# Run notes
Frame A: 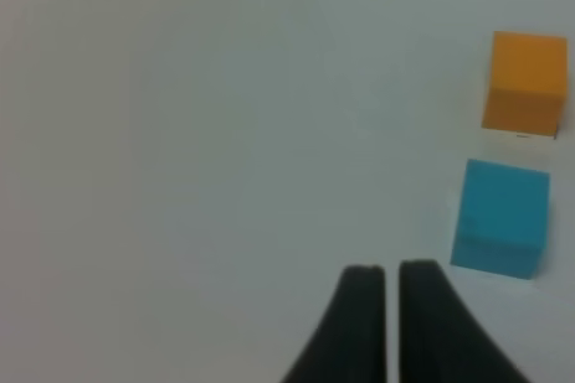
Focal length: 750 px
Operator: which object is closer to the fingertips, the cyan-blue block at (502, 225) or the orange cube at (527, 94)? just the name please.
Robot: The cyan-blue block.
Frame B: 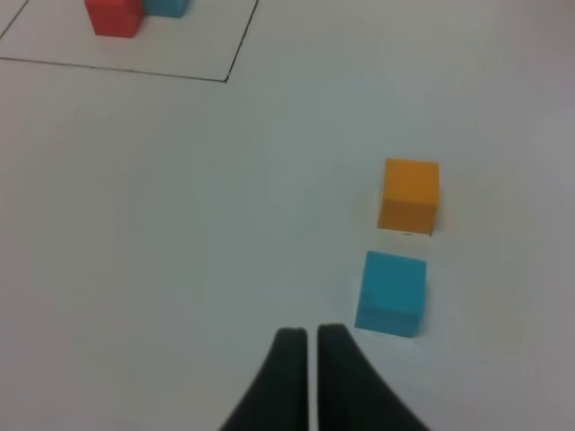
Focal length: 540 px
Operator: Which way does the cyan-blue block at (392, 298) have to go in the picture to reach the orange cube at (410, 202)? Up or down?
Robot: Up.
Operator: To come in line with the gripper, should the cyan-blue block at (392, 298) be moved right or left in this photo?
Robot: Left.
